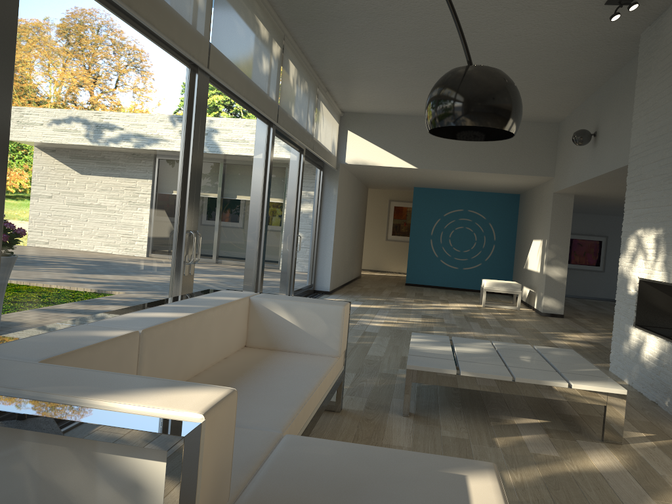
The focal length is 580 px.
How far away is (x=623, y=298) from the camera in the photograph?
5.07 meters

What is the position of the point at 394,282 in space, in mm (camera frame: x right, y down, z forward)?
(1353, 885, 13552)

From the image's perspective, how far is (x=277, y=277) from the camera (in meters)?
7.09

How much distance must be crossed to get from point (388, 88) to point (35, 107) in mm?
6024

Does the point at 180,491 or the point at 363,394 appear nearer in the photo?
the point at 180,491

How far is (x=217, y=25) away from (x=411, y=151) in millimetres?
5765

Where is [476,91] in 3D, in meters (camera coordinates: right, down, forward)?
(0.38, -0.42, 1.59)

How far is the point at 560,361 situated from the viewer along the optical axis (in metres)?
3.90

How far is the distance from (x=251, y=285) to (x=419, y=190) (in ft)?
25.7

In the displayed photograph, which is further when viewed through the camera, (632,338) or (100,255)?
(632,338)

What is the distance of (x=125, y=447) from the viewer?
3.91 feet

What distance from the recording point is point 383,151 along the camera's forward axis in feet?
31.4

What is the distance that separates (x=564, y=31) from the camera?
210 inches

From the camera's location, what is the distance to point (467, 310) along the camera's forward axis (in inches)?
358

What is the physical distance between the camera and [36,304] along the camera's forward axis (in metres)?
2.55

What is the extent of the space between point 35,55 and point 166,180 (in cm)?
135

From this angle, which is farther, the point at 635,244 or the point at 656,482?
the point at 635,244

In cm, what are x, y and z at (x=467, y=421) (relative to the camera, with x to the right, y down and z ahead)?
(77, 104, 342)

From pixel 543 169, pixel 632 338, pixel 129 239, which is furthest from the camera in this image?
pixel 543 169

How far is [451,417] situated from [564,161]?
6194 mm

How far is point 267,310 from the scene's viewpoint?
3195 mm

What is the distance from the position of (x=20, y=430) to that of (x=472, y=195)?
12.1m

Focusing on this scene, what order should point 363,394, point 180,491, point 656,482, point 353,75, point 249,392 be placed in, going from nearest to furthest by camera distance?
point 180,491, point 249,392, point 656,482, point 363,394, point 353,75
